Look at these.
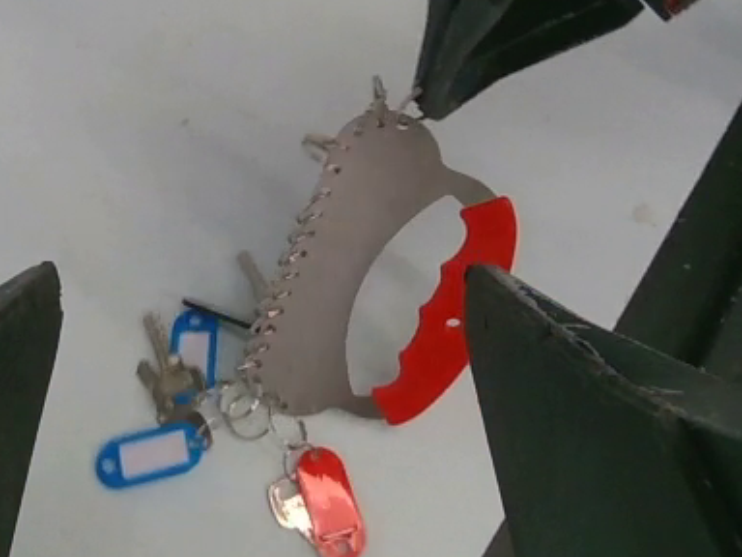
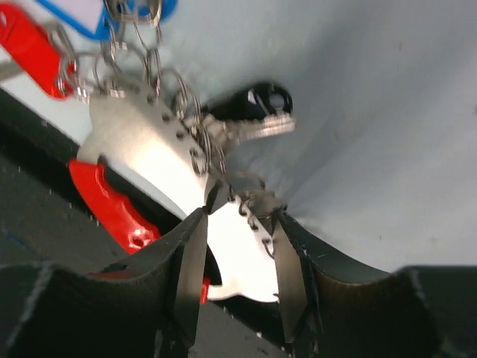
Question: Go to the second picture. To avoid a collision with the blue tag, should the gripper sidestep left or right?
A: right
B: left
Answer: A

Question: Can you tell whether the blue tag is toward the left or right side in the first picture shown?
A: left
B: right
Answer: A

